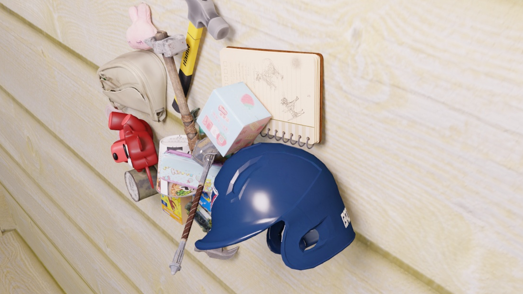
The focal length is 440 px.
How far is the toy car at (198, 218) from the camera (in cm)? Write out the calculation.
Edge pixels: (187, 203), (210, 229)
True size ≈ 9.3 cm
Size in pixels = √((210 − 187)² + (229 − 203)²) = 35 px
Distance from the camera = focal length × true size / size in pixels = 440 × 9.3 / 35 = 116.9 cm
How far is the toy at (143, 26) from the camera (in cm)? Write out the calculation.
Edge pixels: (144, 3), (140, 49)
True size ≈ 10.8 cm
Size in pixels = √((144 − 140)² + (49 − 3)²) = 46 px
Distance from the camera = focal length × true size / size in pixels = 440 × 10.8 / 46 = 103.3 cm
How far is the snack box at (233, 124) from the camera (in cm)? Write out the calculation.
Edge pixels: (211, 92), (253, 142)
True size ≈ 12.1 cm
Size in pixels = √((253 − 211)² + (142 − 92)²) = 65 px
Distance from the camera = focal length × true size / size in pixels = 440 × 12.1 / 65 = 81.9 cm
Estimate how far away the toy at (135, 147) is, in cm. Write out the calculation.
Edge pixels: (111, 111), (153, 188)
True size ≈ 22.3 cm
Size in pixels = √((153 − 111)² + (188 − 111)²) = 88 px
Distance from the camera = focal length × true size / size in pixels = 440 × 22.3 / 88 = 111.5 cm
